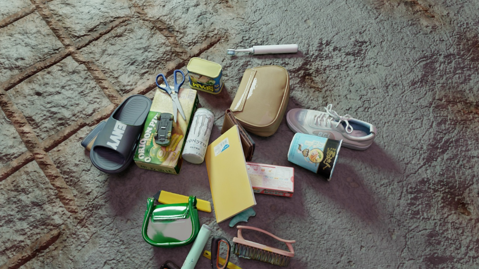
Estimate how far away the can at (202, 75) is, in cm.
99.6
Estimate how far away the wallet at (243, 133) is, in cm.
90.2
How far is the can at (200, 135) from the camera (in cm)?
92.2
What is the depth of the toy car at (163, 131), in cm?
87.6
